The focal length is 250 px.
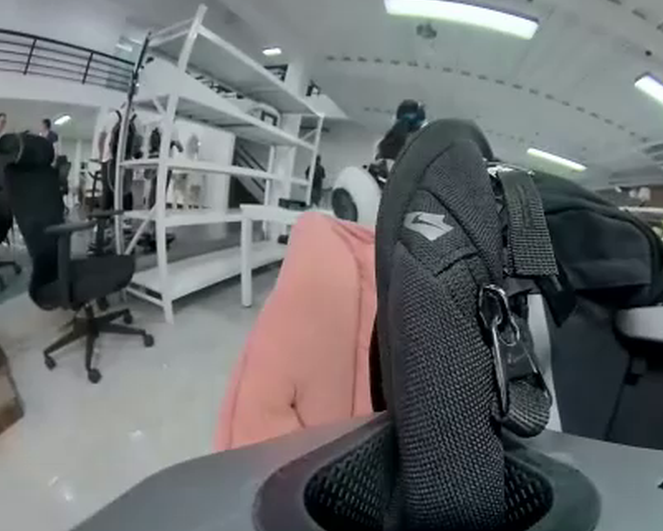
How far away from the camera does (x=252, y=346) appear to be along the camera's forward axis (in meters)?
0.352

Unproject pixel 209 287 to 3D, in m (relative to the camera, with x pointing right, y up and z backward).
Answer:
(-1.136, -0.180, -2.357)

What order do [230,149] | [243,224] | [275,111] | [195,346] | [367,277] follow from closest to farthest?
[367,277]
[195,346]
[243,224]
[275,111]
[230,149]

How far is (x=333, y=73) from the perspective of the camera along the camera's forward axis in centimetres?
371.4

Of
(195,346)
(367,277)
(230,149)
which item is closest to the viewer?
(367,277)

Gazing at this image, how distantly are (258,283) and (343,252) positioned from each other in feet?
7.373

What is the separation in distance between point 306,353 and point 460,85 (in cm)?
427.2

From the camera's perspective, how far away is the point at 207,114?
76.56 inches

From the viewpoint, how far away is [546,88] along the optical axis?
2092mm

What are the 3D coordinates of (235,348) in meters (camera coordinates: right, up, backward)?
(-0.585, -0.472, -1.483)

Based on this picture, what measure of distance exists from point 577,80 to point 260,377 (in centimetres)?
384.7

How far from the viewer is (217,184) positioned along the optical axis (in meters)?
5.215

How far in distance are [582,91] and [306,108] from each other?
133.04 inches

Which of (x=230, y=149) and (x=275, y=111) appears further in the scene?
(x=230, y=149)

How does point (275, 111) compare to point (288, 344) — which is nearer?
point (288, 344)

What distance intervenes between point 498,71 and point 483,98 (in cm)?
81.9

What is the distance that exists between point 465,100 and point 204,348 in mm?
4666

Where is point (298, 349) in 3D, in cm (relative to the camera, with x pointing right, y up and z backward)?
(-4.9, -11.5, -34.6)

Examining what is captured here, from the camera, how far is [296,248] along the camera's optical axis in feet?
1.400

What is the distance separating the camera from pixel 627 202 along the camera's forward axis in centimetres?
234.4

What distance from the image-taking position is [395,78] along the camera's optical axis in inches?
134.84

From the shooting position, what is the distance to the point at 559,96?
2087mm
